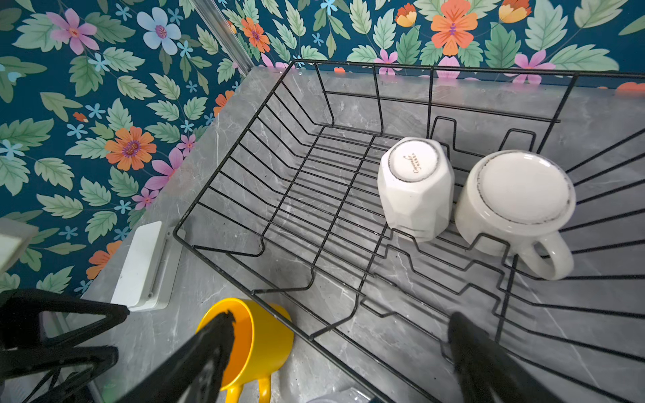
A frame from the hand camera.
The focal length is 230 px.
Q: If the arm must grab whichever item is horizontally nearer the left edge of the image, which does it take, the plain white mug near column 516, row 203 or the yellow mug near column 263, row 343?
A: the yellow mug
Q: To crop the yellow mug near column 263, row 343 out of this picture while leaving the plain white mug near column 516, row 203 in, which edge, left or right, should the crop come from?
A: left
